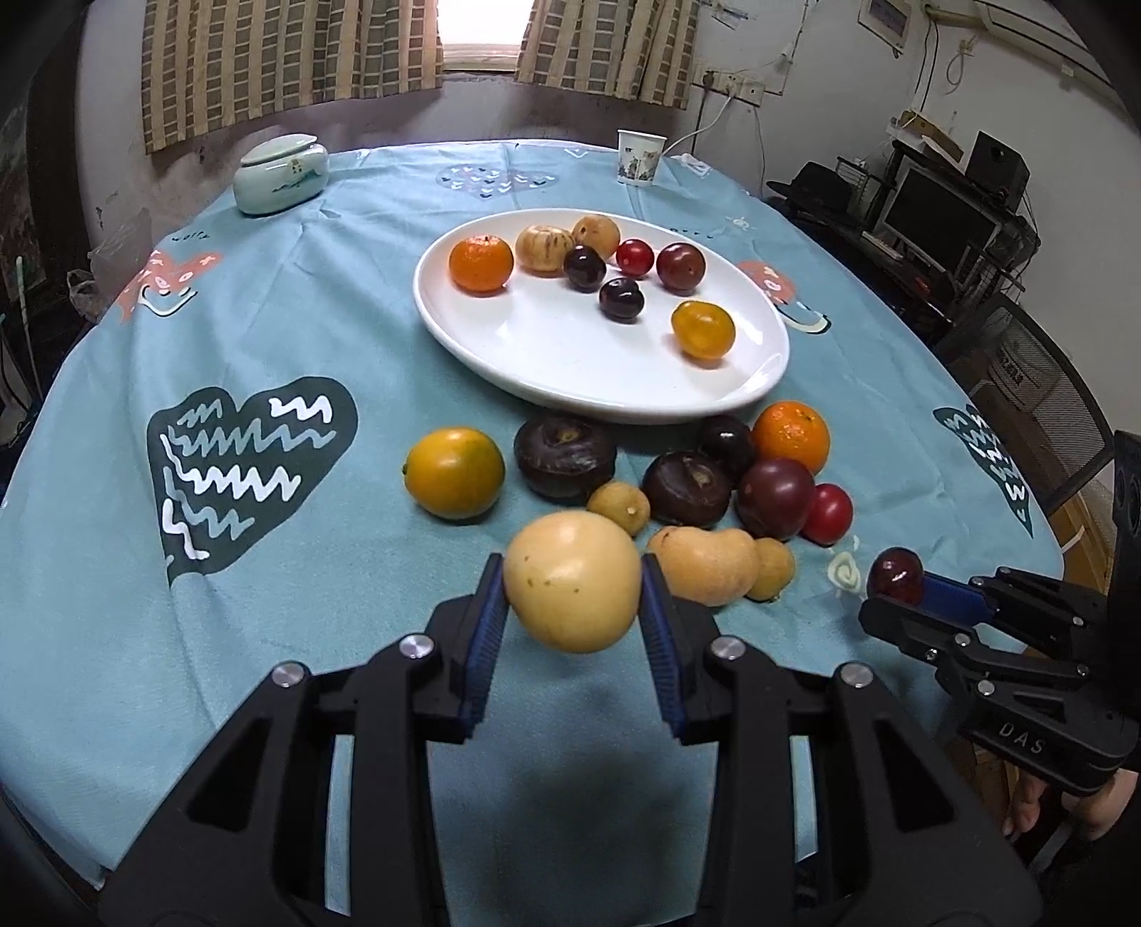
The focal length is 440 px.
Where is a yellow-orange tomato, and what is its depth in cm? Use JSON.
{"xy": [703, 327], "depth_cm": 25.4}
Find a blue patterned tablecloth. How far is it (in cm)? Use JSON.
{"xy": [213, 535], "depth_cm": 15.4}
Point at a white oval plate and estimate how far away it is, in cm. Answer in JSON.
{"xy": [570, 356], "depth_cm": 26.0}
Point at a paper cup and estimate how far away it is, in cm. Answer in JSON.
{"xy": [640, 157], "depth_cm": 52.3}
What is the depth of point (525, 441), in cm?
19.6
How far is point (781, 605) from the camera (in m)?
0.18
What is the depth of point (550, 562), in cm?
10.4
